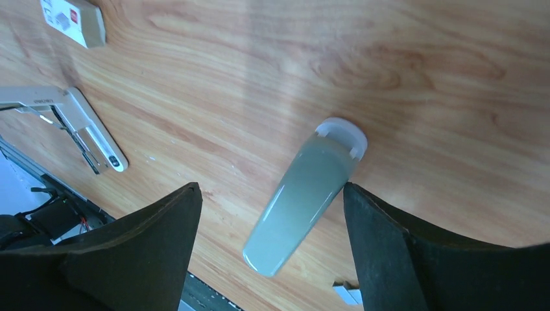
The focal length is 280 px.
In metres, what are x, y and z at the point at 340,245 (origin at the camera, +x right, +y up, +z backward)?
(0.051, -0.069, -0.210)

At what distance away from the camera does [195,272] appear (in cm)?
40.5

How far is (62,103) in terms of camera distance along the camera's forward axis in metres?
0.289

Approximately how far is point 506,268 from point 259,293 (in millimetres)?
324

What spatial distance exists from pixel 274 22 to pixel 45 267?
5.46 inches

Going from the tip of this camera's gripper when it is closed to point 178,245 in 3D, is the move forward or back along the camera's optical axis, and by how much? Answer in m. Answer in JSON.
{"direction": "back", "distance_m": 0.038}

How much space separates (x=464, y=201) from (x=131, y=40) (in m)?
0.247

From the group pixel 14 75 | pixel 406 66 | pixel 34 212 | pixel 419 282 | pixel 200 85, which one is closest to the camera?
pixel 419 282

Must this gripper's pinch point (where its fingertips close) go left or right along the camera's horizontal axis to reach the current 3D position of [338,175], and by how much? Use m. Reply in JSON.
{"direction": "right", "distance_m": 0.038}

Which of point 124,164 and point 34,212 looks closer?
point 124,164

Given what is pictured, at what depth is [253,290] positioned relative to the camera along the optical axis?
33.5 centimetres

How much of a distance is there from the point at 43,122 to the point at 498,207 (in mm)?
542

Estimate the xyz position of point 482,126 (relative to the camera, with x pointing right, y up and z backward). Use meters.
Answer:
(0.092, 0.012, -0.121)

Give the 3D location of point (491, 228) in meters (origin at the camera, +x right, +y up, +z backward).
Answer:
(0.113, -0.038, -0.143)

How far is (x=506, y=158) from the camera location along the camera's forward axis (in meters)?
0.122

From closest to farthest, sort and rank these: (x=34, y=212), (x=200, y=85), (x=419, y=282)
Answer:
(x=419, y=282), (x=200, y=85), (x=34, y=212)

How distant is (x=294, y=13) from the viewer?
5.45 inches

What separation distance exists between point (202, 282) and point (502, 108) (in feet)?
1.366

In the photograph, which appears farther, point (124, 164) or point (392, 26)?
point (124, 164)

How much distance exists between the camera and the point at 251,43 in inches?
6.30

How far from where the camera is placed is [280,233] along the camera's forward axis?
151 mm

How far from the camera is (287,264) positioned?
0.263 metres

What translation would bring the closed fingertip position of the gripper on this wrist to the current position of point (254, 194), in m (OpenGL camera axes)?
(-0.009, -0.015, -0.084)

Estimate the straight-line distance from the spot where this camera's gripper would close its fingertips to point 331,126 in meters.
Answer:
0.051

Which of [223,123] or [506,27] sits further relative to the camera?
[223,123]

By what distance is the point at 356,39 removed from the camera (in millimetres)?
130

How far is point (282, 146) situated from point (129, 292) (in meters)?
0.130
